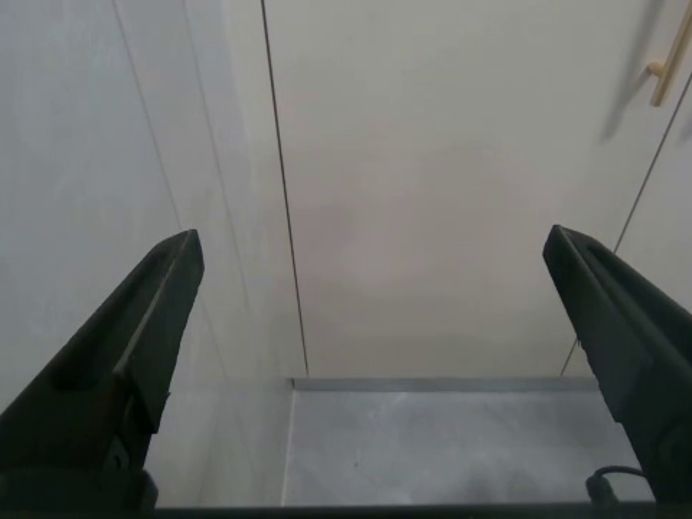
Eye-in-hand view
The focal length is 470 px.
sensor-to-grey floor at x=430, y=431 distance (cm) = 76.0
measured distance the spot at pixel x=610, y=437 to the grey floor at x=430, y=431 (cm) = 30.2
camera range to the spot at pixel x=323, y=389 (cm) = 80.3
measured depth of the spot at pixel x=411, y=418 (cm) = 77.5
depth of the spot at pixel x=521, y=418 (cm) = 78.6
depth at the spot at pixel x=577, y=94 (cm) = 40.2
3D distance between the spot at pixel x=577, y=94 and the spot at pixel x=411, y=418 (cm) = 55.8
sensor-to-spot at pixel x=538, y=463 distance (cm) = 73.3
